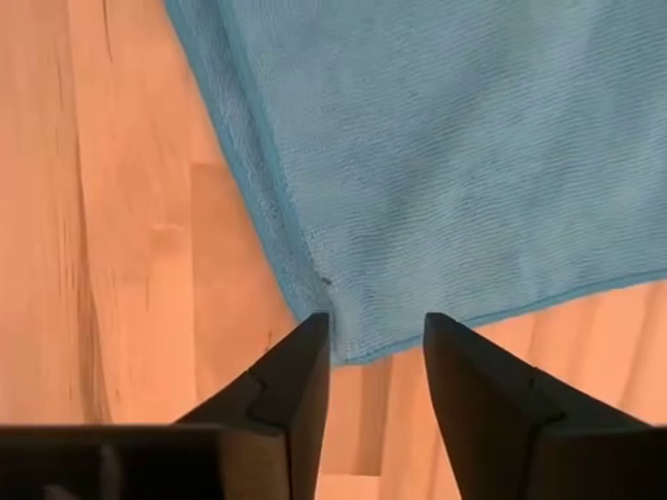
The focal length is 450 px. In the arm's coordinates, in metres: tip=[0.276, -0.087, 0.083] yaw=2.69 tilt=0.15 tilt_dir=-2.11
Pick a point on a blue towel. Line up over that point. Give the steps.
Blue towel: pixel (481, 146)
Where the gripper would land: (363, 250)
Error right in the image ~ 0.048 m
Error up in the image ~ 0.045 m
Image right, in the arm's axes = (cos(yaw), sin(yaw)) = (cos(2.69), sin(2.69)) = (-0.900, 0.436)
Image up, in the arm's axes = (-sin(yaw), cos(yaw)) = (-0.436, -0.900)
Move = error right * image right + error up * image up = 0.048 * (-0.900, 0.436) + 0.045 * (-0.436, -0.900) = (-0.063, -0.020) m
Target = tip + move = (0.276, -0.087) + (-0.063, -0.020) = (0.213, -0.107) m
Distance to move = sqrt((-0.063)**2 + (-0.020)**2) = 0.066 m
Lined up to begin with (within 0.02 m)? 0.066 >= 0.02, so no
